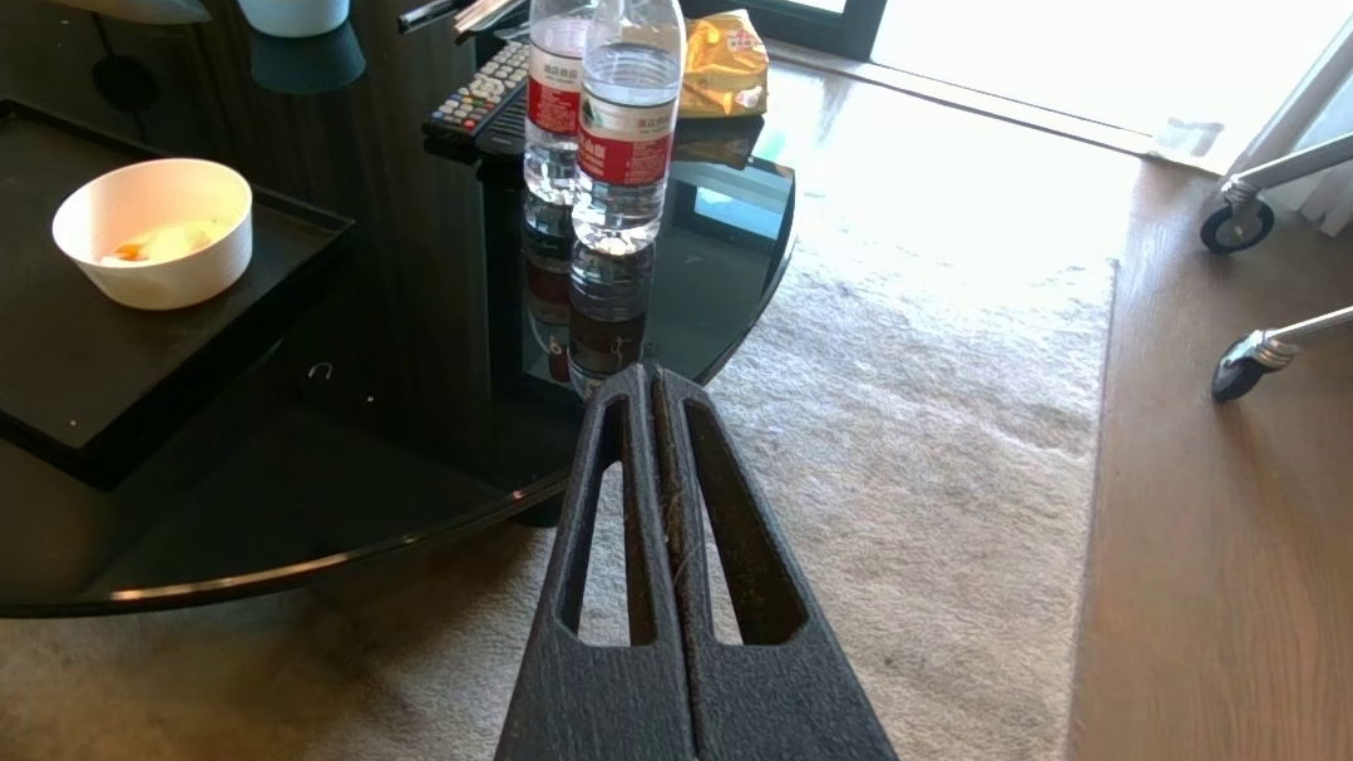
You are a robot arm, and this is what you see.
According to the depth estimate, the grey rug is 78.7 centimeters from the camera.
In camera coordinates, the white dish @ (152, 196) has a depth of 55.1 centimeters.
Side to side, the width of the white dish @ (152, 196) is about 12.1 centimeters.
